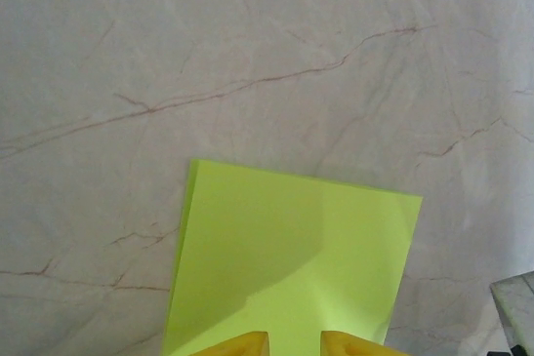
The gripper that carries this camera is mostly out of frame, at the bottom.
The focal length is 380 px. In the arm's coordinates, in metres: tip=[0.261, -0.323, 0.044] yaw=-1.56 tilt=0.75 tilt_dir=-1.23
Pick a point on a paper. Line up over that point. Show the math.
Paper: pixel (293, 257)
Where the gripper would land: (241, 316)
Gap right in the picture: about 0.019 m
Gap up in the picture: about 0.014 m
Picture right, in the arm's axes = (cos(yaw), sin(yaw)) = (cos(-1.56), sin(-1.56)) = (0.011, -1.000)
Picture up, in the arm's axes = (-sin(yaw), cos(yaw)) = (1.000, 0.011)
Move = gap right * picture right + gap up * picture up = 0.019 * (0.011, -1.000) + 0.014 * (1.000, 0.011) = (0.014, -0.019) m
Target = tip + move = (0.261, -0.323) + (0.014, -0.019) = (0.275, -0.342) m
Distance to move = sqrt(0.014^2 + (-0.019)^2) = 0.024 m
Lined up before the move (within 0.02 m)? 0.024 >= 0.02, so no
